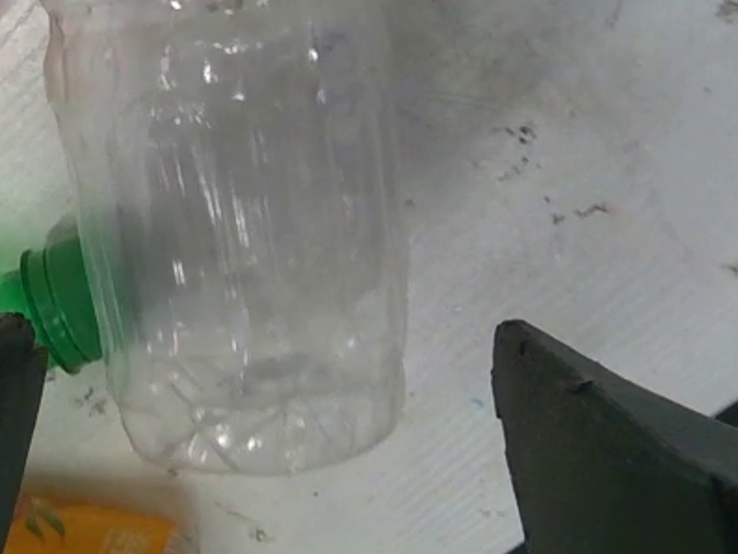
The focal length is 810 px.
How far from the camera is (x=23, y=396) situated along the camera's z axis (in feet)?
0.439

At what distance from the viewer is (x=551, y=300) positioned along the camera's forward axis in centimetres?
22.5

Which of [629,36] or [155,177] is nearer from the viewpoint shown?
[155,177]

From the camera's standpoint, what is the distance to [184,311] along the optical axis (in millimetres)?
155

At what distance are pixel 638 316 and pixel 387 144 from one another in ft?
0.286

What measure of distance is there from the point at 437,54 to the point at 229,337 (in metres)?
0.085

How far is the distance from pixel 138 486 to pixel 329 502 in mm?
59

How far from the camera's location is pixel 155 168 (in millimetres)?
143

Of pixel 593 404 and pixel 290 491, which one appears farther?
pixel 290 491

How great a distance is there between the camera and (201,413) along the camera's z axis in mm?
164

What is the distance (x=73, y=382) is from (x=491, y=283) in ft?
0.393

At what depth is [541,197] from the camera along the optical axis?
0.211 meters

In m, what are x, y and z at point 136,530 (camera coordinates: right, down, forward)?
(-0.065, 0.070, 0.220)

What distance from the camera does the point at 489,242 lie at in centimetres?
21.5

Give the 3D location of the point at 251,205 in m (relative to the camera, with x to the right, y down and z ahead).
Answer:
(-0.022, -0.013, 0.149)

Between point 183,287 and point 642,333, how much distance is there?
5.37 inches

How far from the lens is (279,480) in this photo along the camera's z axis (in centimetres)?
24.4

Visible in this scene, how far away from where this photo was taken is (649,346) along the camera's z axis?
0.234 m

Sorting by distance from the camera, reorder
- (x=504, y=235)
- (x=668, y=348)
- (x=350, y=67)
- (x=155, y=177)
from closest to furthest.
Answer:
1. (x=155, y=177)
2. (x=350, y=67)
3. (x=504, y=235)
4. (x=668, y=348)

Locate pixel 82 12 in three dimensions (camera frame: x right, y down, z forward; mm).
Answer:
(-50, -46, 133)

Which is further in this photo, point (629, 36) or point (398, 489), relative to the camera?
point (398, 489)

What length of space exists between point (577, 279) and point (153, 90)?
0.130 metres

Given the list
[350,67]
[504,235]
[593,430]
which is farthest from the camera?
[504,235]
